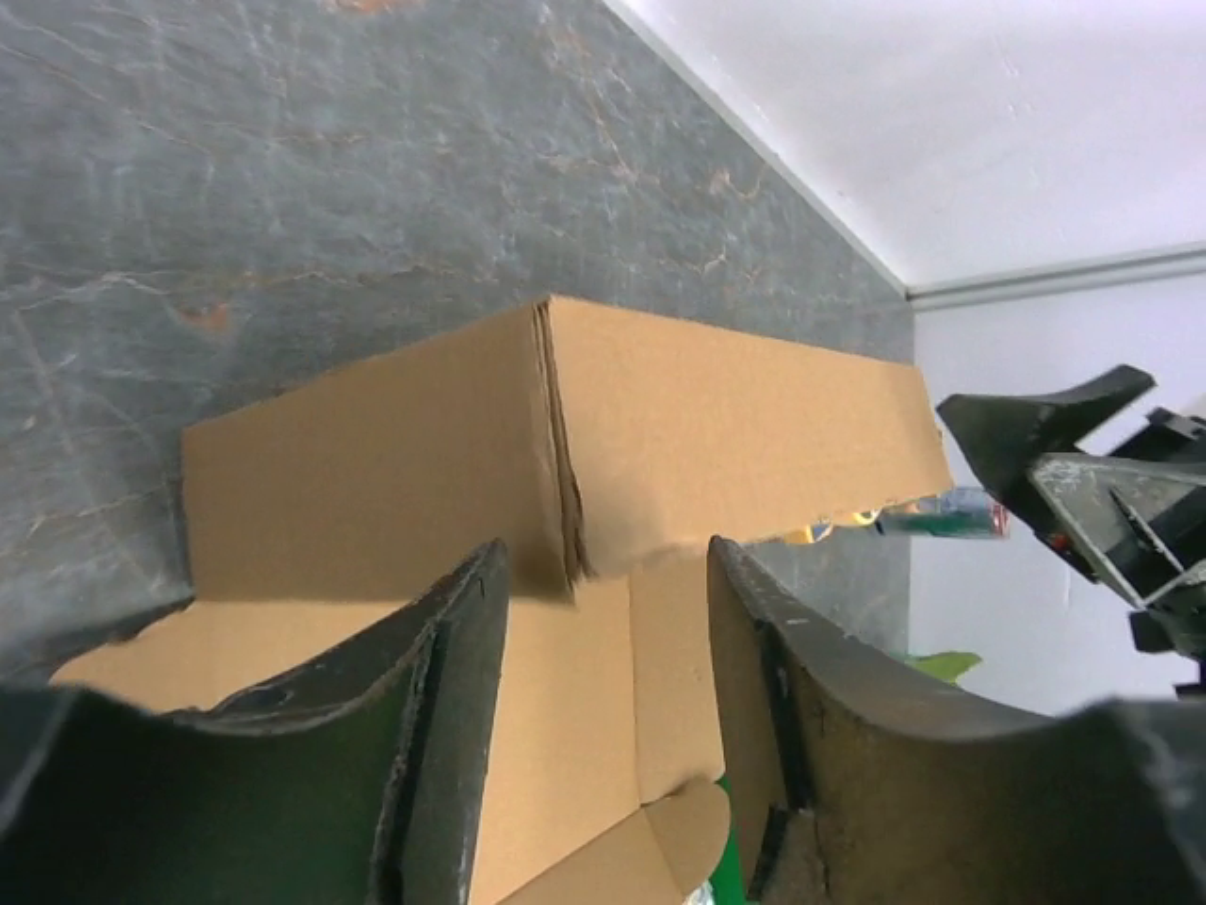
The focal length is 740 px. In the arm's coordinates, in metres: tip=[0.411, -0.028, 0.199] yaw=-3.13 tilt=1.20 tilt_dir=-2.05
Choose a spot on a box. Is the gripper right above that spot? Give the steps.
Box: at (600, 438)
Spot straight below the gripper: (589, 550)
Offset right in the image ≈ 0.007 m
Offset up in the image ≈ 0.024 m
Image right, in the arm's axes = (cos(yaw), sin(yaw)) = (cos(-3.13), sin(-3.13)) = (-1.000, -0.012)
Image up, in the arm's axes = (-sin(yaw), cos(yaw)) = (0.012, -1.000)
Move = offset right × image right + offset up × image up = 0.007 × (-1.000, -0.012) + 0.024 × (0.012, -1.000) = (-0.007, -0.024) m
Goal = tip + move = (0.411, -0.028) + (-0.007, -0.024) = (0.404, -0.052) m
Distance to move = √((-0.007)² + (-0.024)²) = 0.025 m
Lined up (within 0.02 m)? 0.025 ≥ 0.02, so no
